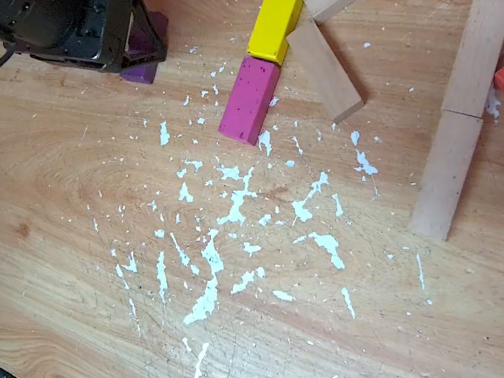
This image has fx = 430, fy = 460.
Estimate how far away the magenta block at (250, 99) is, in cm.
31.9
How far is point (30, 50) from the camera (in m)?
0.327
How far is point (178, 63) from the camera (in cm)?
38.9
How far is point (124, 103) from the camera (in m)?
0.404
